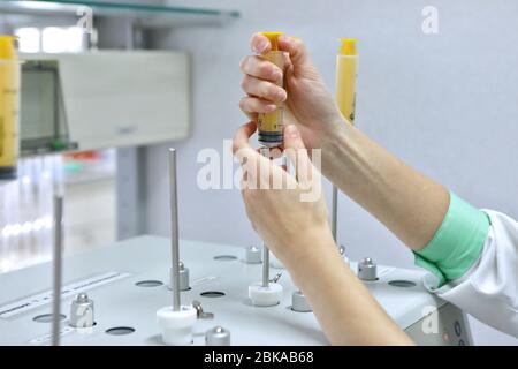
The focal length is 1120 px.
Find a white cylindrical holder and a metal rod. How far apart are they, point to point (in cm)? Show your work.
White cylindrical holder: pixel (176, 325), depth ≈ 103.5 cm
Metal rod: pixel (174, 231), depth ≈ 106.8 cm
Difference across the image ≈ 8.6 cm
Depth difference = 106.8 − 103.5 = 3.3 cm
Distance = √(difference across the image² + depth difference²) = √(8.6² + 3.3²) = 9.2 cm
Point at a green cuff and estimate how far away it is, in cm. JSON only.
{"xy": [455, 241], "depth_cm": 125.4}
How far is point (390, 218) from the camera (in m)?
1.28
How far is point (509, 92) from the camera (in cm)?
163.1
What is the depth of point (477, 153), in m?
1.68
